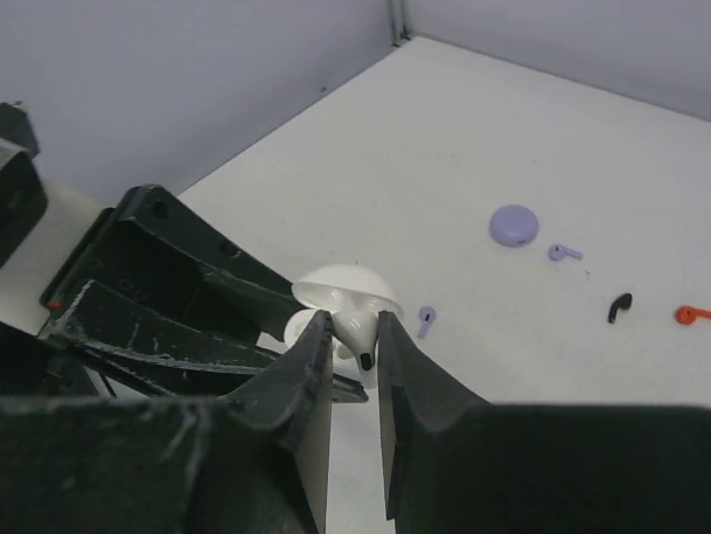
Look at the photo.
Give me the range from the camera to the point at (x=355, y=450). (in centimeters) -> 38.0 cm
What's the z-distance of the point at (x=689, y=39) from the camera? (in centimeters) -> 52.2 cm
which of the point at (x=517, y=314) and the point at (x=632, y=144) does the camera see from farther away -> The point at (x=632, y=144)
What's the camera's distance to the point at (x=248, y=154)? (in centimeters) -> 67.0 cm
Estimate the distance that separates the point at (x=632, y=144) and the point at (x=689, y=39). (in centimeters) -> 13.1 cm
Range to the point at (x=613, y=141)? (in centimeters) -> 55.1 cm
